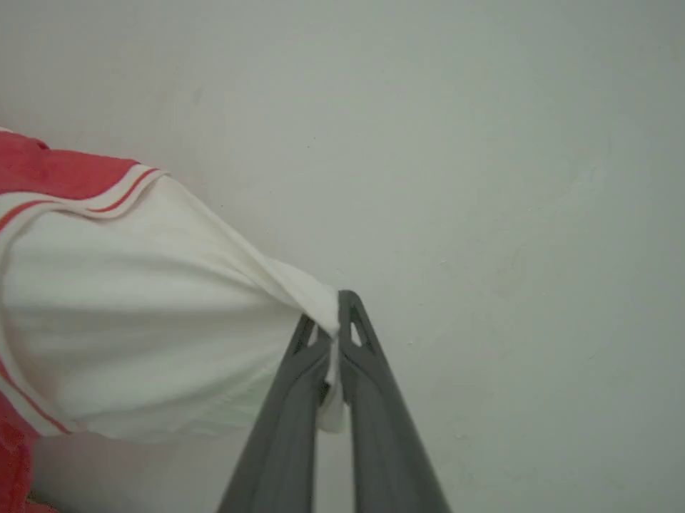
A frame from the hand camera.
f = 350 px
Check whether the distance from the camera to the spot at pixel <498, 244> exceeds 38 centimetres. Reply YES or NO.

NO

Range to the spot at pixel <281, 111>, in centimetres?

About 19 centimetres.

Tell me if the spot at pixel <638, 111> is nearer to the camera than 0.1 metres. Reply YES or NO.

NO

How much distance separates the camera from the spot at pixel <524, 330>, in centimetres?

Close to 23 centimetres.

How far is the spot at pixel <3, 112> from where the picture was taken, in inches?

It's 8 inches away.

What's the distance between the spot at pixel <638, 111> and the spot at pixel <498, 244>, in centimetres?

Roughly 10 centimetres in a straight line.

